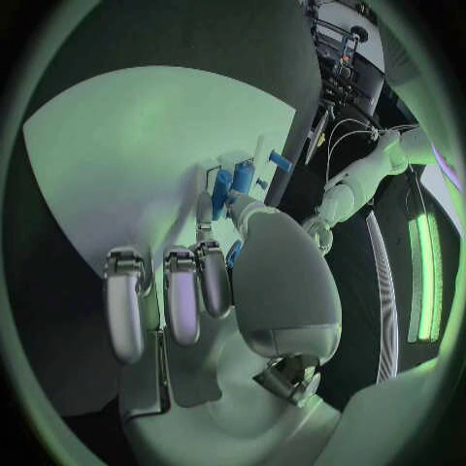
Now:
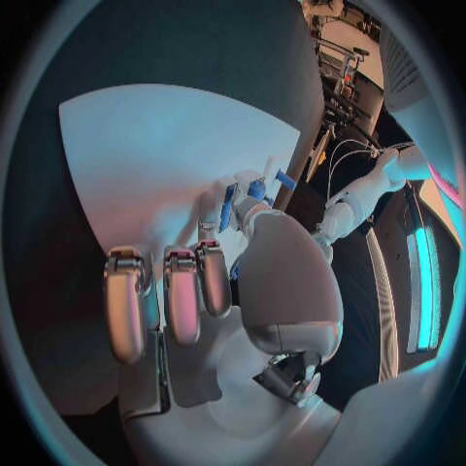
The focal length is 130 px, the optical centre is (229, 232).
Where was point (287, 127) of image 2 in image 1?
[281, 104]
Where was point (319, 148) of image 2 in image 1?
[318, 129]
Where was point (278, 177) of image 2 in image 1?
[272, 158]
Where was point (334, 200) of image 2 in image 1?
[333, 182]
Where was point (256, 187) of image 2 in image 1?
[243, 169]
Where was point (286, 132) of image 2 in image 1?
[280, 110]
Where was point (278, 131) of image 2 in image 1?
[269, 108]
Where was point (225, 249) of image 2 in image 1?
[217, 236]
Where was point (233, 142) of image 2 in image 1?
[214, 121]
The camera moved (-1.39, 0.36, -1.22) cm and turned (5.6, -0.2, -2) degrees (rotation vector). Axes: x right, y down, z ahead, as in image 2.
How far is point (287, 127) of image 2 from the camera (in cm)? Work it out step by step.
In image 1: (281, 104)
Lens distortion: too large to triangulate
Depth by eye ≈ 19.6 cm
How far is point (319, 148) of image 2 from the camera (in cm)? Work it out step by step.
In image 1: (318, 129)
Lens distortion: too large to triangulate
Depth by eye ≈ 119.4 cm
